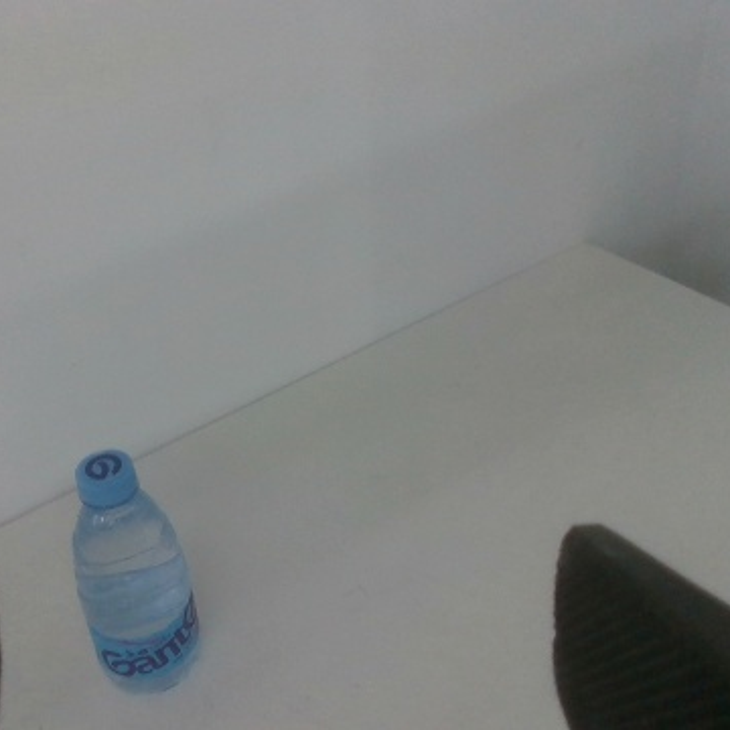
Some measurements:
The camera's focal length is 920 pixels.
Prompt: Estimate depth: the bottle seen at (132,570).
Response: 49.5 cm.

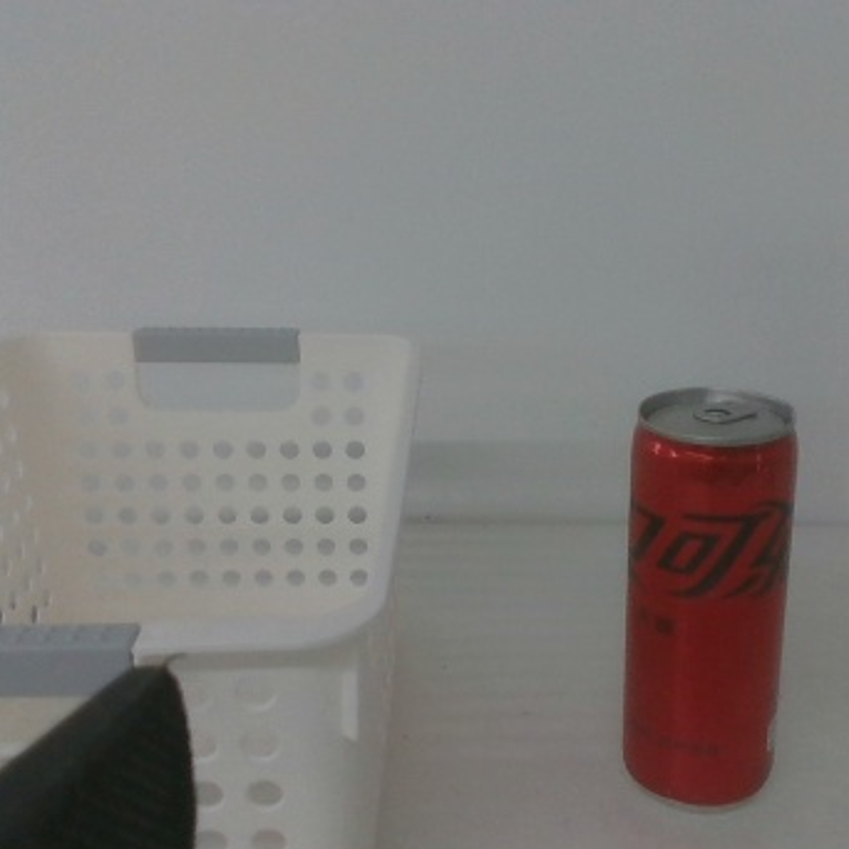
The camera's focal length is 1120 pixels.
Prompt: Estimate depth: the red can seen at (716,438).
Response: 35.4 cm.

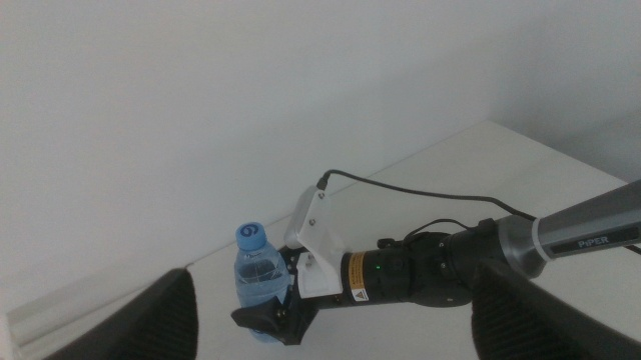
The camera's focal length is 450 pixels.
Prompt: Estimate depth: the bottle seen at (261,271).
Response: 48.4 cm.

